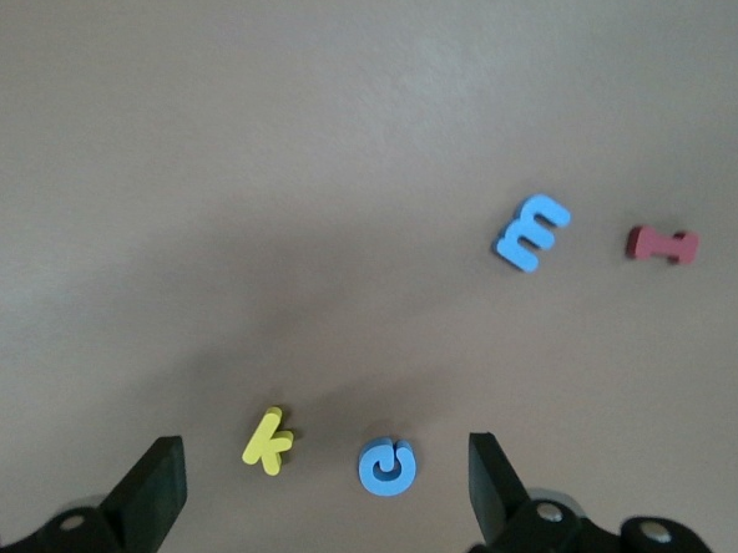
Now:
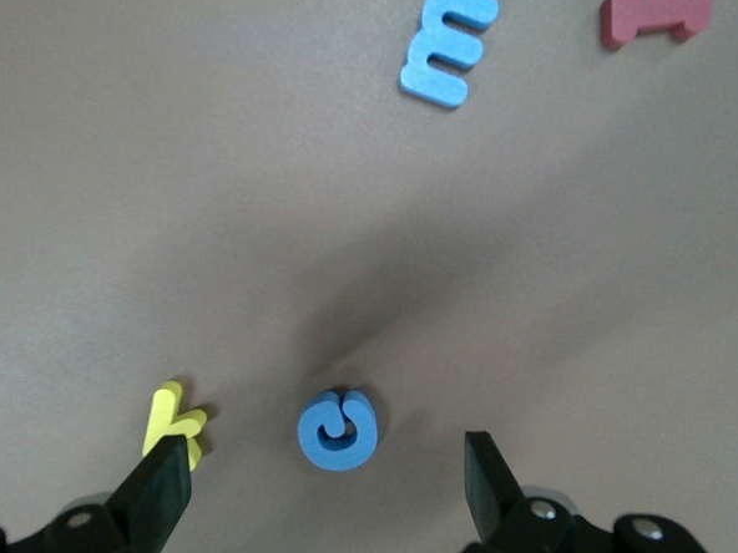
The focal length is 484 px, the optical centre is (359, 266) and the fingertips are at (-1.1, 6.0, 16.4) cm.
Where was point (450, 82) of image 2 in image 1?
[528, 257]
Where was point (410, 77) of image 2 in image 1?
[504, 247]
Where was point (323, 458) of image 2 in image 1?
[374, 485]
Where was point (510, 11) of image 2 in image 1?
[575, 220]
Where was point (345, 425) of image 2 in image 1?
[394, 463]
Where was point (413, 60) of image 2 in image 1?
[508, 237]
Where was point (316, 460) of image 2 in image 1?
[368, 486]
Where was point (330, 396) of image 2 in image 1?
[388, 442]
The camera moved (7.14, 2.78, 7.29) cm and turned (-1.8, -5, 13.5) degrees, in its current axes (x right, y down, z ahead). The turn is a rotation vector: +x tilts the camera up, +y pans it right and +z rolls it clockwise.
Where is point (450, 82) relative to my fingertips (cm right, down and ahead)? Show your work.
In image 1: (528, 257)
Lens distortion: small
With the camera's turn undone = (528, 257) rotated by (1.8, 5, -13.5) degrees = (568, 196)
Disparity in x = 568 - 450 = 118 px
Pixels from centre = 568 - 359 = 209 px
Depth = (focal length × move right - pixels from centre × move ahead) / disparity = (484 × 7.14 - 209 × 7.29) / 118 = (3455.76 - 1523.61) / 118 = 1932.15 / 118 = 16.4 cm
Right of the camera = (x - centre x) × depth / focal length = (450 - 359) × 16.4 / 484 = 3.1 cm
Down from the camera = (y - centre y) × depth / focal length = (82 - 266) × 16.4 / 484 = -6.2 cm
Offset = (right, down, depth) - fingertips = (3.1, -6.2, 16.4) - (-1.1, 6.0, 16.4) = (4.2, -12.2, 0.0) cm
Is that point where the fingertips would close? no
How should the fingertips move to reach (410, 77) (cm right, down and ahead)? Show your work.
In image 1: (504, 247)
Lens distortion: small
With the camera's turn undone = (504, 247) rotated by (1.8, 5, -13.5) degrees = (541, 192)
Disparity in x = 541 - 410 = 131 px
Pixels from centre = 541 - 359 = 182 px
Depth = (focal length × move right - pixels from centre × move ahead) / disparity = (484 × 7.14 - 182 × 7.29) / 131 = (3455.76 - 1326.78) / 131 = 2128.98 / 131 = 16.3 cm
Right of the camera = (x - centre x) × depth / focal length = (410 - 359) × 16.3 / 484 = 1.7 cm
Down from the camera = (y - centre y) × depth / focal length = (77 - 266) × 16.3 / 484 = -6.4 cm
Offset = (right, down, depth) - fingertips = (1.7, -6.4, 16.3) - (-1.1, 6.0, 16.4) = (2.8, -12.4, -0.1) cm
Is that point where the fingertips would close? no
